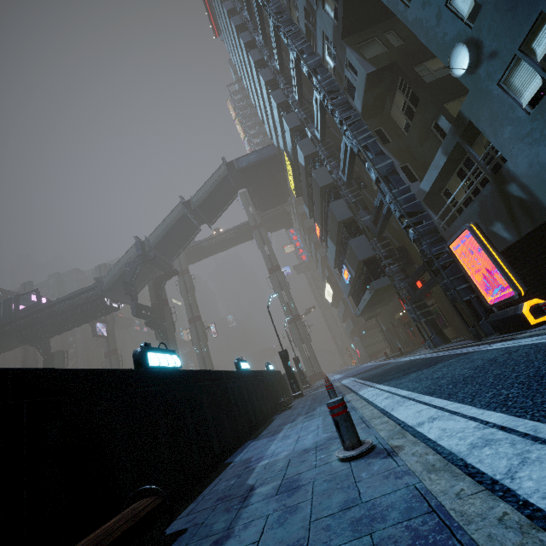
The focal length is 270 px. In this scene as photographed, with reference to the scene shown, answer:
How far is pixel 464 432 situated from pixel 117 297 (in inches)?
1453

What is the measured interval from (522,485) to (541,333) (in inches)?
270

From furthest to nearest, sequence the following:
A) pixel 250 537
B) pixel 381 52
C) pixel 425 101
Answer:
pixel 381 52
pixel 425 101
pixel 250 537

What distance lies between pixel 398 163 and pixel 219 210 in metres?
26.2

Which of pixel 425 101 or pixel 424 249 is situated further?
pixel 425 101

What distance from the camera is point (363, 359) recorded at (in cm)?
4341

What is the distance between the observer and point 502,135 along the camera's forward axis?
26.6 feet

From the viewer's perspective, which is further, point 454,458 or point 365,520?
point 454,458

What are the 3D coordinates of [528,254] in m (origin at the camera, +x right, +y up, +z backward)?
(8.39, 0.60, -8.97)

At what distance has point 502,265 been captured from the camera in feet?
26.0

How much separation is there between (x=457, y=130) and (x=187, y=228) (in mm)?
30982

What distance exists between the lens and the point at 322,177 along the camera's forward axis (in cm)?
1911

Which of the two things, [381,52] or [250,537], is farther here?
[381,52]

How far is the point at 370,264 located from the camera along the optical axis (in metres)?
17.0

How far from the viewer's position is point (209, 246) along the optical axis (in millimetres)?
52750

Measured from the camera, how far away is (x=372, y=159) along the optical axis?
1231cm

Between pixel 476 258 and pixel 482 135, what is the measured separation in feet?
15.2

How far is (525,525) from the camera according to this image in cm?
127

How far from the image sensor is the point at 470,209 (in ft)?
34.5

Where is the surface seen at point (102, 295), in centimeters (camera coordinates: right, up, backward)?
(-1920, -255, -3080)

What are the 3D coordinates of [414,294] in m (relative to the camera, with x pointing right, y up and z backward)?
(7.07, -1.09, -13.66)

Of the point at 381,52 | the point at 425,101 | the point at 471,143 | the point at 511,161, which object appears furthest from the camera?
the point at 381,52

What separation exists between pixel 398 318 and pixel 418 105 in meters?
16.2
